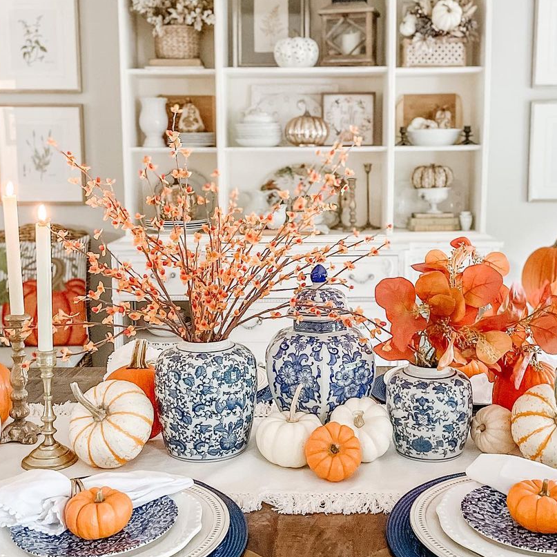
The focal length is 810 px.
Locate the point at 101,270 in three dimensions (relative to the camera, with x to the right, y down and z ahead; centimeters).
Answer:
(-26, -1, 120)

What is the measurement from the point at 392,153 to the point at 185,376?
217cm

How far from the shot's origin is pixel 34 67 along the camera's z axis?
359 centimetres

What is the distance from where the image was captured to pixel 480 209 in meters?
3.38

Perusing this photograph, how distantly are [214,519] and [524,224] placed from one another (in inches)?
113

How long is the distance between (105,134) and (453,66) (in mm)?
1530

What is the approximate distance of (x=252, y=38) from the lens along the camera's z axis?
347 cm

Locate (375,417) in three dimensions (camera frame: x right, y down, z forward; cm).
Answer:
(16, 23, 131)

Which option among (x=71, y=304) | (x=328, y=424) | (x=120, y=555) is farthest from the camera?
(x=71, y=304)

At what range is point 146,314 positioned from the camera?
48.1 inches

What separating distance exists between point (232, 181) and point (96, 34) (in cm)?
86

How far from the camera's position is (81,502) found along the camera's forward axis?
3.34 feet

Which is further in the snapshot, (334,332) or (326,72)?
(326,72)

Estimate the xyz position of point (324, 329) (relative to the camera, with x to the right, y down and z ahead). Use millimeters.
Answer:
(80, 88, 1387)

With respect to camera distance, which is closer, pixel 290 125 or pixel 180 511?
pixel 180 511

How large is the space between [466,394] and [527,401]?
10 cm

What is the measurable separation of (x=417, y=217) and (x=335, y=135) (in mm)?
505

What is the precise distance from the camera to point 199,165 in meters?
3.65

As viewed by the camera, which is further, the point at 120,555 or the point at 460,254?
the point at 460,254

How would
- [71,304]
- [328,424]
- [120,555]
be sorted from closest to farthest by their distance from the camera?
[120,555] → [328,424] → [71,304]

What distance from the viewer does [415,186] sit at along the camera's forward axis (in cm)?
347

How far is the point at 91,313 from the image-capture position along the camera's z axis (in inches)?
146

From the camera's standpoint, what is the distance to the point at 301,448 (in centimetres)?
128
